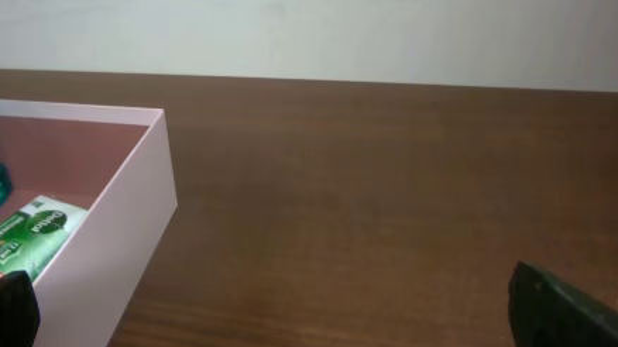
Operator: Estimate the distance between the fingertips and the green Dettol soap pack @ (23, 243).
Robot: ~10.8 inches
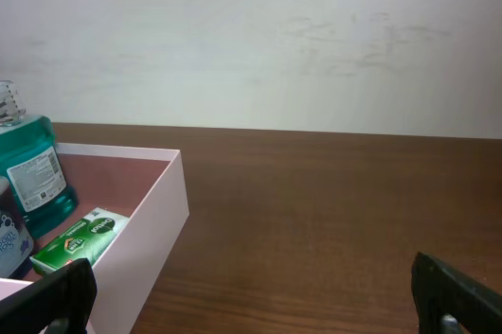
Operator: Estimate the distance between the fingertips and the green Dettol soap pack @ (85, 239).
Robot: ~10.8 inches
